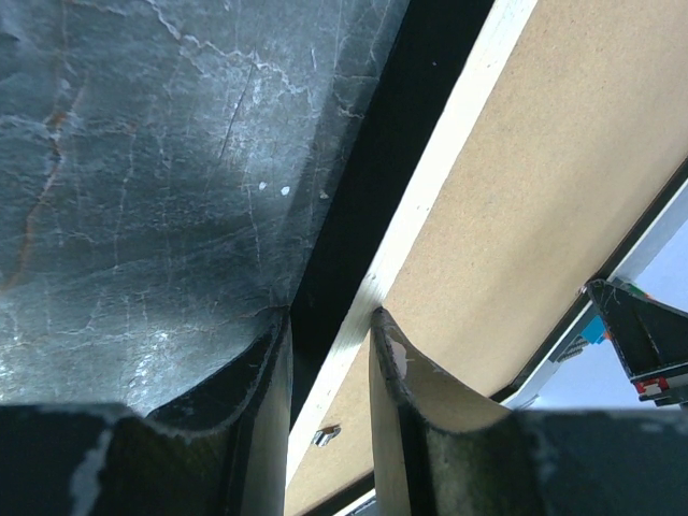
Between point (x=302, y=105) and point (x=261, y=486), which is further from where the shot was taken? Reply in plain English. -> Point (x=302, y=105) is further away.
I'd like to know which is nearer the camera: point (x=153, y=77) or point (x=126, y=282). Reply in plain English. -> point (x=153, y=77)
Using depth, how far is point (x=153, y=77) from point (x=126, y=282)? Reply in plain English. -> Approximately 0.045m.
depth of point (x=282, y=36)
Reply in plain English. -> I'd say 0.089m.
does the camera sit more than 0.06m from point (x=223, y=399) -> Yes.
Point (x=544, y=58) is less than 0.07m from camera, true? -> No.
